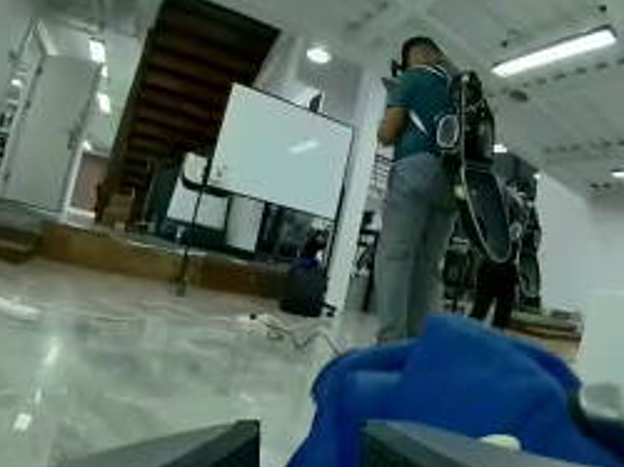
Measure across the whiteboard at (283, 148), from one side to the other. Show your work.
Actual size ≈ 83.8 cm
Edges: (269, 201), (296, 105)
Size in pixels = √((296 − 269)² + (201 − 105)²) = 100 px
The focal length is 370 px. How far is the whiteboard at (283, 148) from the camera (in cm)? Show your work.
Depth = focal length × actual size ÷ size in pixels = 370 × 83.8 ÷ 100 = 310.1 cm
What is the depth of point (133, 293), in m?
2.138
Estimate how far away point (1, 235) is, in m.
2.153
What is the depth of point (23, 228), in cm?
226.5
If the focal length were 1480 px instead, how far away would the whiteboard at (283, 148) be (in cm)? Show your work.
Depth = focal length × actual size ÷ size in pixels = 1480 × 83.8 ÷ 100 = 1240.2 cm
